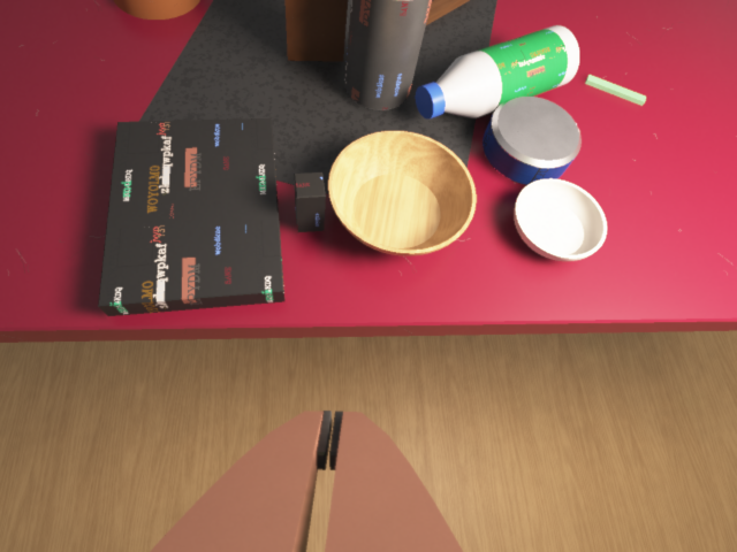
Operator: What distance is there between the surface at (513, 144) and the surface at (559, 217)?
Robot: 78 mm.
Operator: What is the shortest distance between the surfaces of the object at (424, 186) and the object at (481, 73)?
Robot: 37 mm.
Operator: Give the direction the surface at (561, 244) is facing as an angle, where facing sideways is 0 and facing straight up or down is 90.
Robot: 90°.
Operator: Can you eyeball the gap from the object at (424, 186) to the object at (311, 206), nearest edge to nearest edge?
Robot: 5 mm.
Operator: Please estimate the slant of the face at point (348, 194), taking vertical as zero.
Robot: 41°.
